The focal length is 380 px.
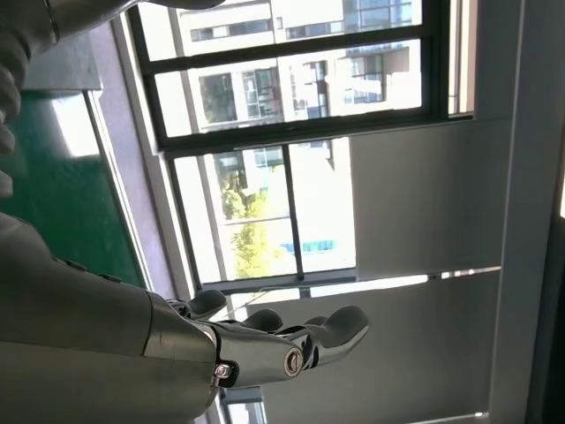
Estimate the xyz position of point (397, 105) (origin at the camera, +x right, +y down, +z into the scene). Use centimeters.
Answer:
(74.2, -68.8, 249.4)

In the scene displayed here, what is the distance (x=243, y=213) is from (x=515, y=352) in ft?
7.01

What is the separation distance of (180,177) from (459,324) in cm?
225.8

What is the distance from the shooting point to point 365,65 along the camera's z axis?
243.9 cm

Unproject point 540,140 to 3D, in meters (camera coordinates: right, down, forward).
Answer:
(1.529, -0.427, 2.304)

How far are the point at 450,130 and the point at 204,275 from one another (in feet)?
6.55

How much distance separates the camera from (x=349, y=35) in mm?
2393

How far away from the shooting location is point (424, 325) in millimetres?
2745

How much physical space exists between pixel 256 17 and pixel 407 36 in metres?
0.94

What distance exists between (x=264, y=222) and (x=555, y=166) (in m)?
1.86

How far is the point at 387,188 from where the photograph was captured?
2528mm

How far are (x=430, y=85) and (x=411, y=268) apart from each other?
1.22m

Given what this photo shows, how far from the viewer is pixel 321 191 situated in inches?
106.26

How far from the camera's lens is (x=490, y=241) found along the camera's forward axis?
8.509 feet

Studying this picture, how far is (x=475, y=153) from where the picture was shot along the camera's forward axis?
2.45 meters

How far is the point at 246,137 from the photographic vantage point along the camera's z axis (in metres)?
2.57

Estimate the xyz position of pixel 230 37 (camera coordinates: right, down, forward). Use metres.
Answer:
(-0.332, -1.113, 2.420)

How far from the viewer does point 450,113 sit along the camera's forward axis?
8.083 feet
